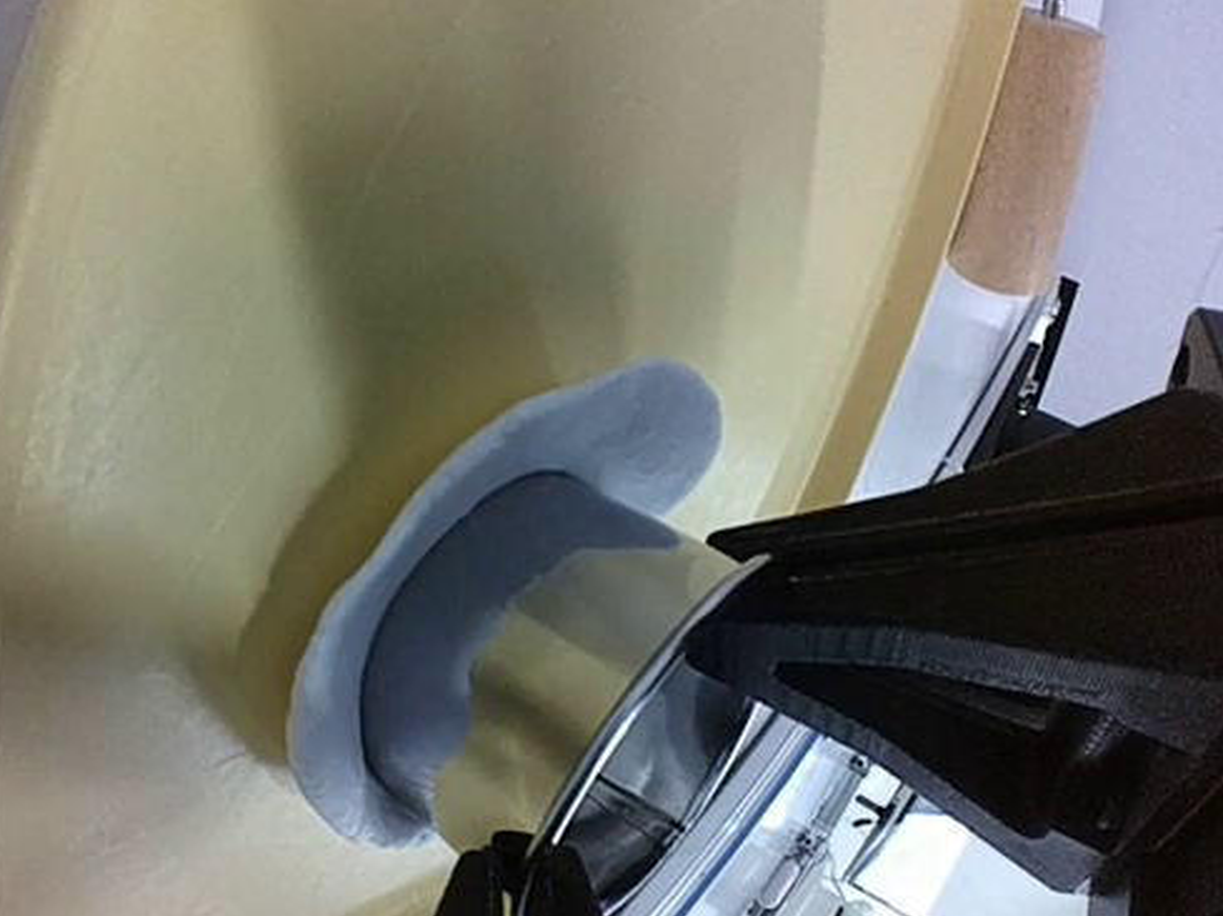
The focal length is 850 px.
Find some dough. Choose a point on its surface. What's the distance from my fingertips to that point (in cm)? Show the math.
Where the fingertips would meet: pixel (526, 871), depth ≈ 9.4 cm
Dough: pixel (401, 606), depth ≈ 10.1 cm
Forward = object depth - fingertip depth = 10.1 - 9.4 = 0.7 cm
Right of the fingertips ≈ -1.5 cm
Down from the fingertips ≈ -3.2 cm
Distance = √(forward² + right² + down²) = √(0.7² + (-1.5)² + (-3.2)²) = 3.6 cm
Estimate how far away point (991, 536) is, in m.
0.096
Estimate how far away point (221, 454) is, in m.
0.071
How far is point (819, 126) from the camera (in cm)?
13.4
